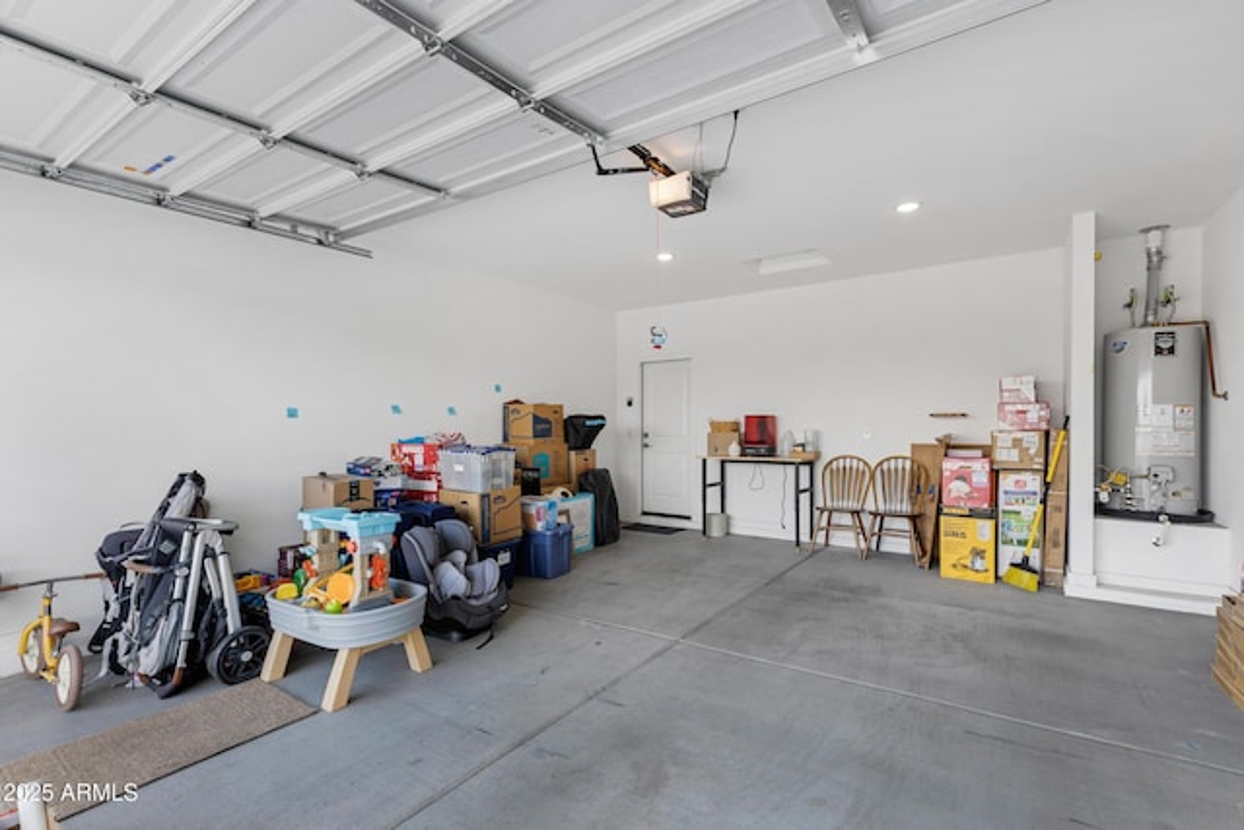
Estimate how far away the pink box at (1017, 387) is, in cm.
486.3
